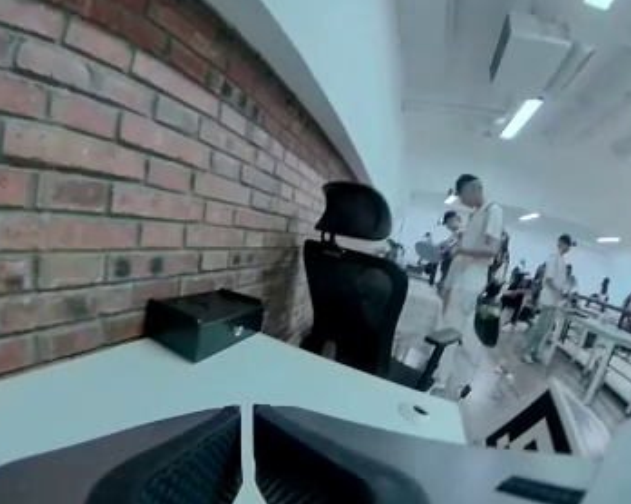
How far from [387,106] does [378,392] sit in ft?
7.335

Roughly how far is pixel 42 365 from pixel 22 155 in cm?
30.9

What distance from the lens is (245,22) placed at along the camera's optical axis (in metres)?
0.465

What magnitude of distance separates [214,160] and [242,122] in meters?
0.147

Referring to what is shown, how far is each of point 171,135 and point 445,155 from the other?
4514 millimetres

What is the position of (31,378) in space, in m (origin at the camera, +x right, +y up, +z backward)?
(-0.382, -0.174, -0.225)

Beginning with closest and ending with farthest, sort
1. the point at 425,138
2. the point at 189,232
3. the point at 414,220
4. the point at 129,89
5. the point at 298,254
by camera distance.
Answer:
the point at 129,89 < the point at 189,232 < the point at 298,254 < the point at 425,138 < the point at 414,220

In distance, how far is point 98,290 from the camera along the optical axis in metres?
0.350

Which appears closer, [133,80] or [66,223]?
[66,223]

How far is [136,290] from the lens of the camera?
427 millimetres

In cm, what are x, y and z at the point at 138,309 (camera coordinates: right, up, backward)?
(-33.0, -10.7, -43.7)

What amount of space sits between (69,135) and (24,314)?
0.263 m

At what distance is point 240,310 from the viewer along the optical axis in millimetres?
559

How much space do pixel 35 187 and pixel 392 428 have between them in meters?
0.631

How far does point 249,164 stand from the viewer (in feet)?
2.365

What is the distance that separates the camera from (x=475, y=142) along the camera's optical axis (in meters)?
3.828

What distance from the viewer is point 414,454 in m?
0.067

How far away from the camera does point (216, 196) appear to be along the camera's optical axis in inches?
24.12

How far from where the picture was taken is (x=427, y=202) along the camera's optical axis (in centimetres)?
474.9

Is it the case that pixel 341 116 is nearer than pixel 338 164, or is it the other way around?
pixel 341 116

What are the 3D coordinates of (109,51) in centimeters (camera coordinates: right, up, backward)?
(-28.8, 31.8, -29.1)

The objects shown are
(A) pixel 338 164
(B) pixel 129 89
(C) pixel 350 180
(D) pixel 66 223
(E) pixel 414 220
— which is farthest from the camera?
(E) pixel 414 220

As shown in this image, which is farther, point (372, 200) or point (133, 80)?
point (372, 200)
